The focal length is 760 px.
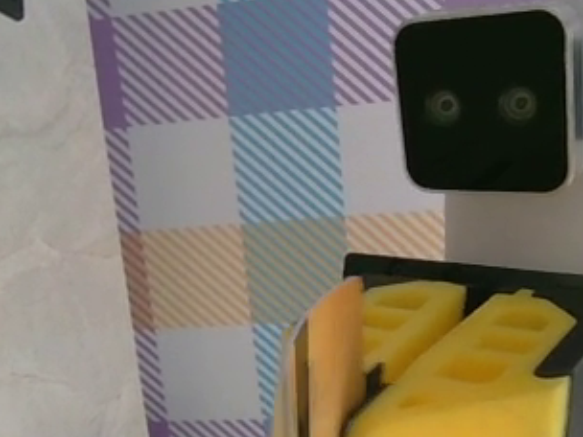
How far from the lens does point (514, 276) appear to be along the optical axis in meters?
0.168

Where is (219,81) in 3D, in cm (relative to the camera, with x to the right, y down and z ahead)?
(-5.8, -10.9, 61.7)

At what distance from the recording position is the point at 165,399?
2.202 ft

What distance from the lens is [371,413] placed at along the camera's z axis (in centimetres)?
11.2

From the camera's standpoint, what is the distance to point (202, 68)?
61.8 centimetres

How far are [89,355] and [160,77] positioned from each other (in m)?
0.240

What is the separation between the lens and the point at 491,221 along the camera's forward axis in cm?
18.8

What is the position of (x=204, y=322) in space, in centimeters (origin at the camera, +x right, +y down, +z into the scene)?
(-7.6, 9.2, 65.4)

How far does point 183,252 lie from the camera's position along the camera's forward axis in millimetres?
646

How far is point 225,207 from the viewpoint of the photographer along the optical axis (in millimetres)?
633

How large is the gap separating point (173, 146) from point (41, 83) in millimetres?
169

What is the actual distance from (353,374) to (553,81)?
0.283ft

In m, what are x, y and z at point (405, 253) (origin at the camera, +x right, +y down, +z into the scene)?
(0.093, 0.029, 0.613)

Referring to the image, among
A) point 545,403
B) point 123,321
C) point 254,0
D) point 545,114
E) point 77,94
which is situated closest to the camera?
point 545,403

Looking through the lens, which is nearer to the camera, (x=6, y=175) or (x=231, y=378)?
(x=6, y=175)

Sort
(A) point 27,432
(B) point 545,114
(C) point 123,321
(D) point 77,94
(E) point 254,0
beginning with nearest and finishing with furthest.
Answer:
(B) point 545,114
(A) point 27,432
(D) point 77,94
(C) point 123,321
(E) point 254,0

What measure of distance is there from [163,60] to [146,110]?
4.3cm

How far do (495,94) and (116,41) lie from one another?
505 mm

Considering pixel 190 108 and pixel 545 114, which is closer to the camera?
pixel 545 114

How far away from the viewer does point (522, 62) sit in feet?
0.544

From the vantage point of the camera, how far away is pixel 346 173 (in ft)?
2.005

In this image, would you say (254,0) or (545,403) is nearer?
(545,403)

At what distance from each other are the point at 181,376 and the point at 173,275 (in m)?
0.093
